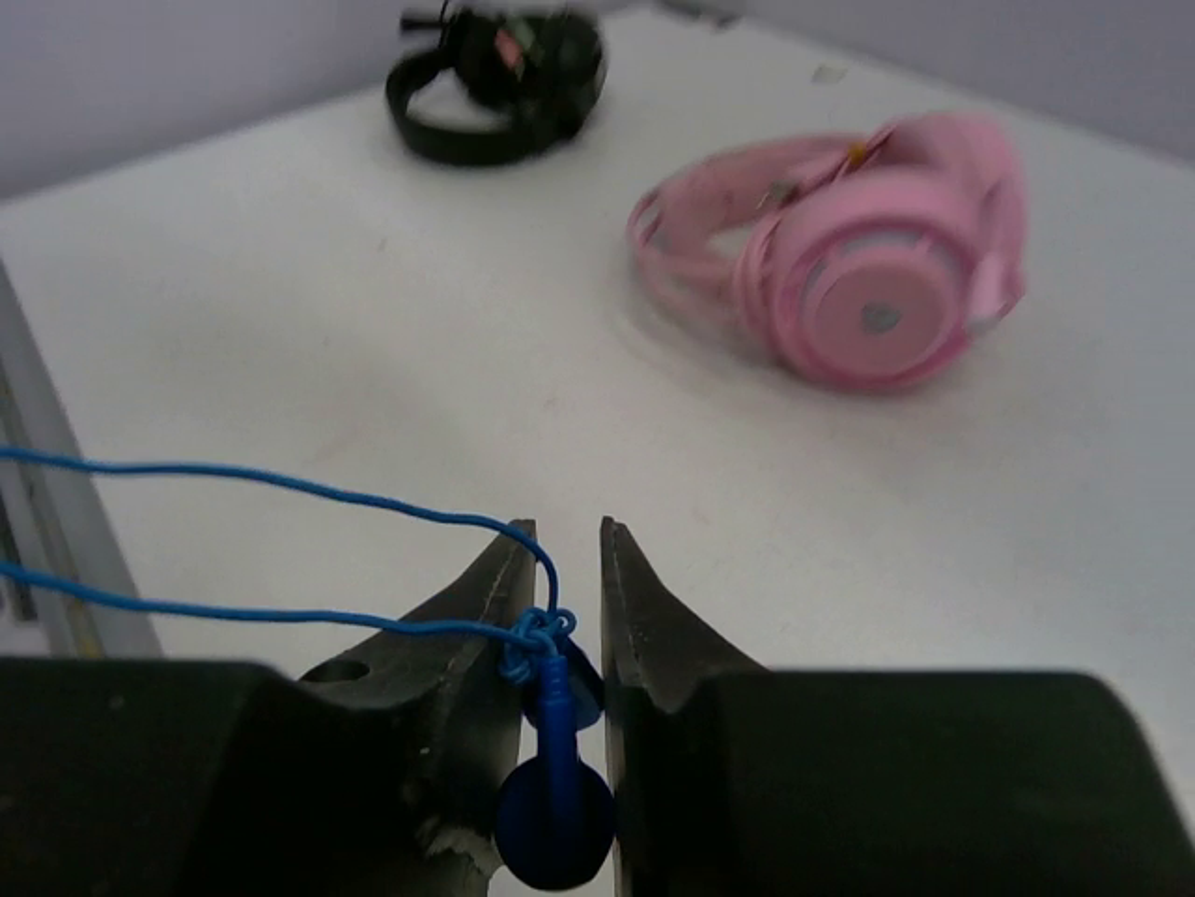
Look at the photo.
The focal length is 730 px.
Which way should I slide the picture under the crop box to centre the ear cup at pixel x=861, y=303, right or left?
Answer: Left.
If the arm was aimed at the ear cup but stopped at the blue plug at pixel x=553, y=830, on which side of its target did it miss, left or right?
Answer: Left.
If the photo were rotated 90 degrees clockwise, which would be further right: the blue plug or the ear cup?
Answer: The ear cup.
